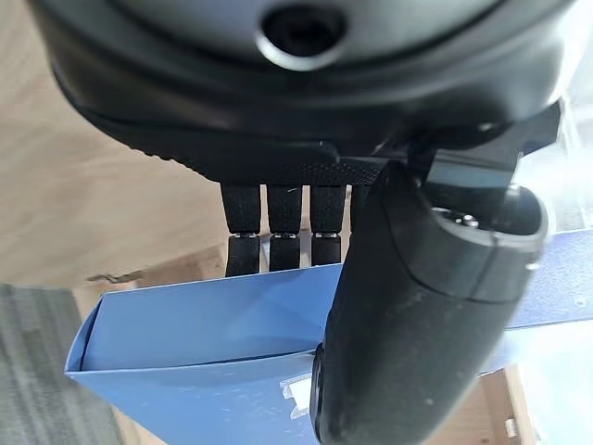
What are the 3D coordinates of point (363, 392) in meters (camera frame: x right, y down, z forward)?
(0.013, 0.039, 0.069)

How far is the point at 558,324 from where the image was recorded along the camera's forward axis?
0.116 metres

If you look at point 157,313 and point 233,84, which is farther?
point 157,313

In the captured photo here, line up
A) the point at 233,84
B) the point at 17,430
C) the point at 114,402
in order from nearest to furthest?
1. the point at 233,84
2. the point at 114,402
3. the point at 17,430

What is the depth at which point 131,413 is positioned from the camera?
0.518 feet

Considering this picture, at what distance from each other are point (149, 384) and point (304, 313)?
81 millimetres

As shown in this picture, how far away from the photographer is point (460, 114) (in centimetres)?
5.0

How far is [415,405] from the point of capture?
6.6 centimetres

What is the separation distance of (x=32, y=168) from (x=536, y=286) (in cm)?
33.6

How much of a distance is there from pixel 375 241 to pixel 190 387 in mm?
129

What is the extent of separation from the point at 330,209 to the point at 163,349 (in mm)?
97

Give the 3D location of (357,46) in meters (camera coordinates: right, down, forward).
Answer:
(0.007, -0.027, 0.041)

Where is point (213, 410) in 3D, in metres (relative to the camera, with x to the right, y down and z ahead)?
(-0.055, 0.102, 0.164)

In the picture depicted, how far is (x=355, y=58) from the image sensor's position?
0.140 ft

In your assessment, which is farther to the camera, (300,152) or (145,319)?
(145,319)

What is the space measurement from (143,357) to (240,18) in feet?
0.431

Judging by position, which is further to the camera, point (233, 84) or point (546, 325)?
point (546, 325)

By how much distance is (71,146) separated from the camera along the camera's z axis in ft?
0.667

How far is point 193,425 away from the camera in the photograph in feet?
0.587

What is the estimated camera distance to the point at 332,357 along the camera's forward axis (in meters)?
0.078

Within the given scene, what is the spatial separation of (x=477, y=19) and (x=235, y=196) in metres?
0.118

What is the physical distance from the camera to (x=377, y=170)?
0.093 meters

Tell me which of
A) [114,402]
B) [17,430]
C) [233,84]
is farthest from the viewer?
[17,430]
